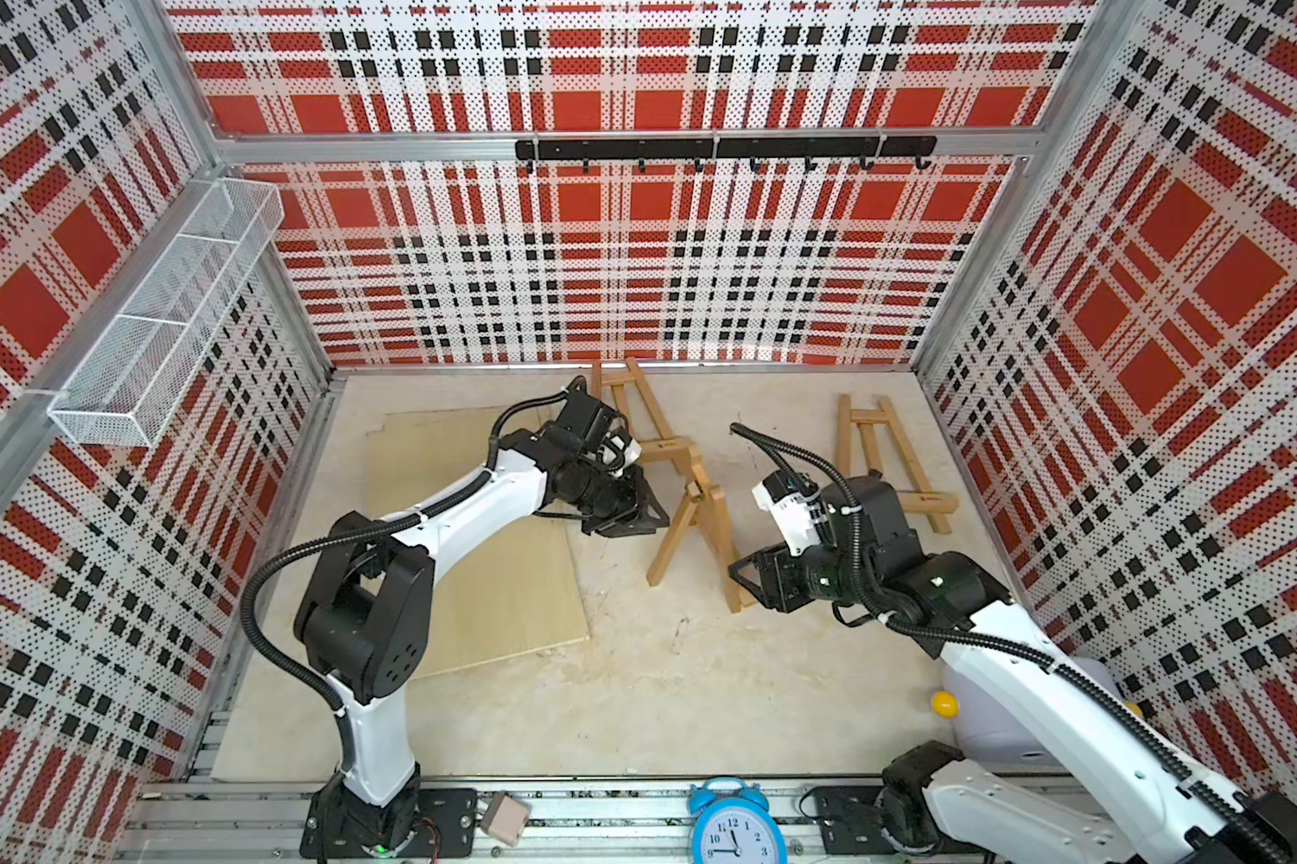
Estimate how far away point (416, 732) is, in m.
0.814
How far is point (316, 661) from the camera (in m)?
0.520
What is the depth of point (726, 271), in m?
1.130
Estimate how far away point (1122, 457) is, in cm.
80.4
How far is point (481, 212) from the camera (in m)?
1.026
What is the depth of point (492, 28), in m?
0.807
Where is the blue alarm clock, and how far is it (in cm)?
(742, 859), 70.4 cm
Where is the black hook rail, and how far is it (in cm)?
(584, 148), 89.8 cm
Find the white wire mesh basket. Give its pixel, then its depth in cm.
(119, 390), 69.5 cm
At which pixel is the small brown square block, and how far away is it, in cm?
(505, 819), 73.8 cm
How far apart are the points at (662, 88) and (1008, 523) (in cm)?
86.2
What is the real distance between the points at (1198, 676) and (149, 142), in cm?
140.3
